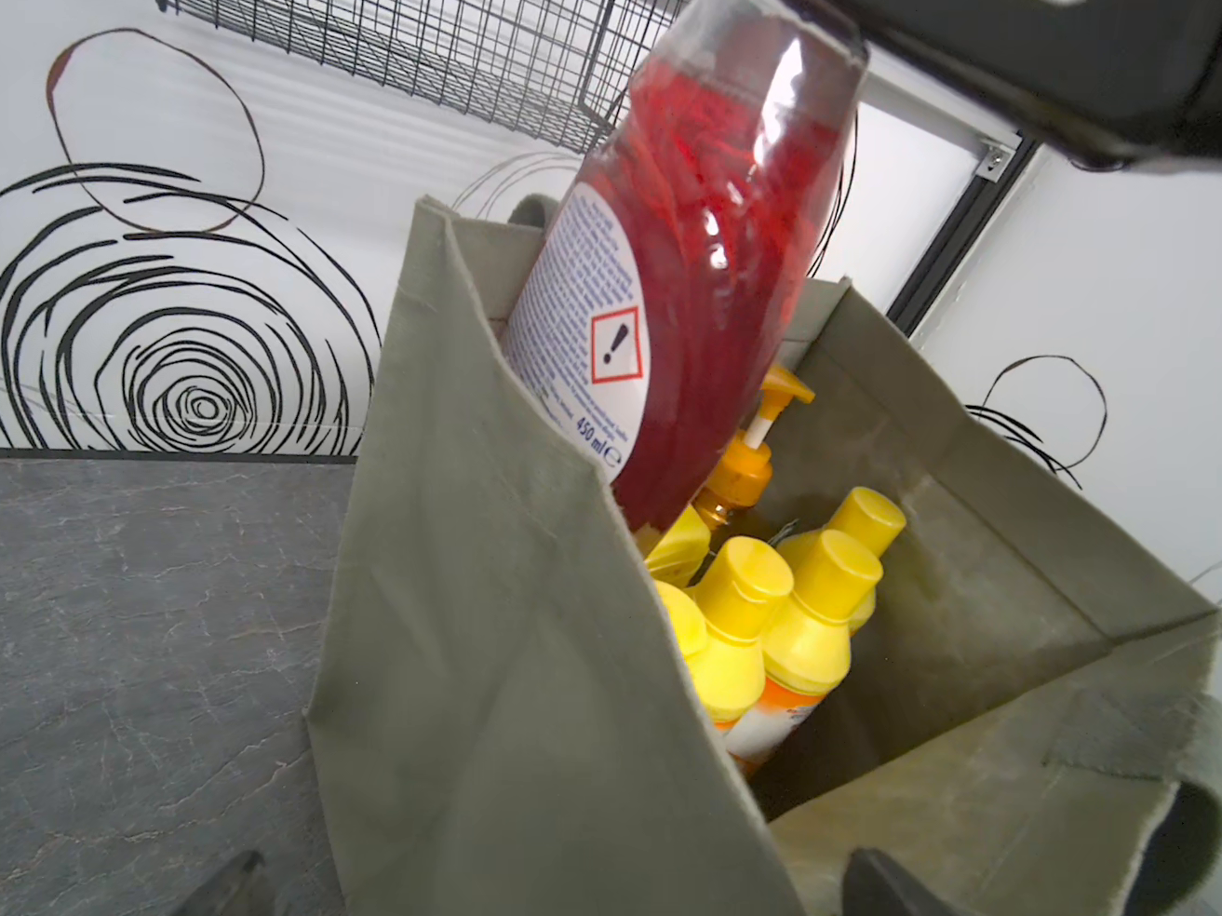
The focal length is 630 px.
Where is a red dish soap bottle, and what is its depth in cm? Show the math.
Location: (657, 302)
Edges: (568, 194), (795, 301)
Apparent size = sqrt((795 - 568)^2 + (301 - 194)^2) = 251 px
Actual size: about 6.2 cm
Distance = focal length * actual size / apparent size = 630 * 6.2 / 251 = 15.6 cm
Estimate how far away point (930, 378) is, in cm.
28.4
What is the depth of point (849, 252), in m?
0.707
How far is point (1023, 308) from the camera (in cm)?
68.8
